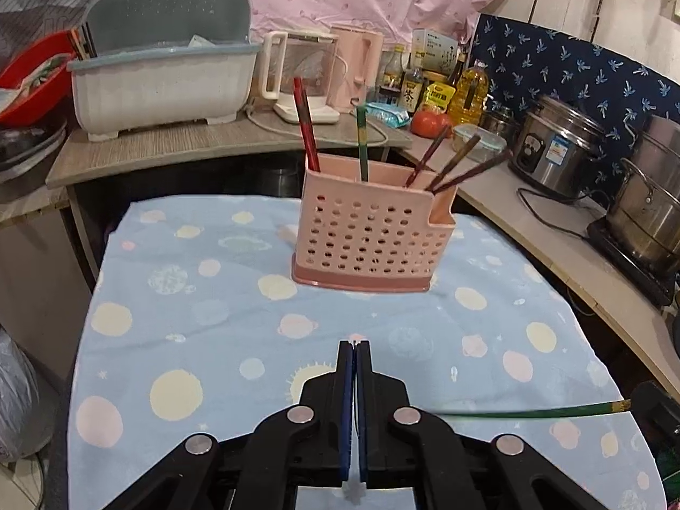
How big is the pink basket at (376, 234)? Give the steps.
True size ≈ 18.0 cm
Edges: (300, 217), (449, 239)
Size in pixels = √((449 − 300)² + (239 − 217)²) = 151 px
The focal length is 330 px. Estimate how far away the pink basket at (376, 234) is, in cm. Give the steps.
Depth = focal length × true size ÷ size in pixels = 330 × 18.0 ÷ 151 = 39.3 cm
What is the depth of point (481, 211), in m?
0.647
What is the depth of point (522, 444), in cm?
6.2
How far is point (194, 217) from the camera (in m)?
0.461
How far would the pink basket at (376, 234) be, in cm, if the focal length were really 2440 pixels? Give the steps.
Depth = focal length × true size ÷ size in pixels = 2440 × 18.0 ÷ 151 = 290.9 cm
